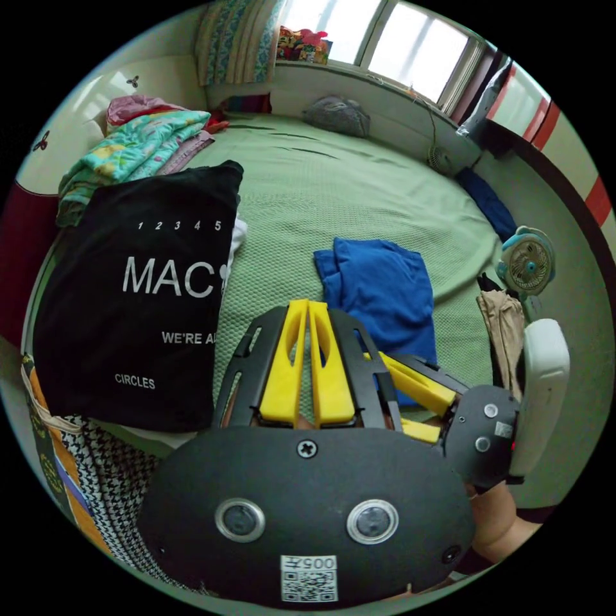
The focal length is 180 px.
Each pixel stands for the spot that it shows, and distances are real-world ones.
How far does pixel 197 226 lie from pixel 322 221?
0.28m

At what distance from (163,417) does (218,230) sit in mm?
258

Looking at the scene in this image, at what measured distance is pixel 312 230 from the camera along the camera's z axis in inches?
14.38

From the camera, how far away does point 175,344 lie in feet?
0.59

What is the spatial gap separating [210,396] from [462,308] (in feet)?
2.00

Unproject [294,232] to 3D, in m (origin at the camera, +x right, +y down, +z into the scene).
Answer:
(-0.034, -0.169, 0.356)

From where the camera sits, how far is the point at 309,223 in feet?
1.22

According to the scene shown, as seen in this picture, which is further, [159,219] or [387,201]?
[387,201]

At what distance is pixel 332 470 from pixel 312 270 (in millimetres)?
319

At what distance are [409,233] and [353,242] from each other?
223 millimetres

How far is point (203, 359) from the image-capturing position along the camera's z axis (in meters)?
0.20

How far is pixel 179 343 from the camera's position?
7.27 inches

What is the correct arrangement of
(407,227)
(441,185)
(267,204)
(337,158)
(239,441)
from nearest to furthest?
(239,441) → (267,204) → (407,227) → (337,158) → (441,185)

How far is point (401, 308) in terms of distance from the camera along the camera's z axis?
31.7cm

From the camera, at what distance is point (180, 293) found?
0.601ft

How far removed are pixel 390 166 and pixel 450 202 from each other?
0.39 meters

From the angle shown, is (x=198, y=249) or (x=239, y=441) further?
(x=198, y=249)

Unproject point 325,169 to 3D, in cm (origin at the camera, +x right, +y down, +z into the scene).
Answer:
(4.9, -49.1, 50.2)

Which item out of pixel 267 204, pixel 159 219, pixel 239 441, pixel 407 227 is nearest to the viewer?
pixel 239 441

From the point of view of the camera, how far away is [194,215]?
7.37 inches

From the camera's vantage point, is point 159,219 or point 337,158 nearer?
point 159,219

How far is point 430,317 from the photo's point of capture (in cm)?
32.6

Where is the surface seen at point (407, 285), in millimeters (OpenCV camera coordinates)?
(201, -59, 342)
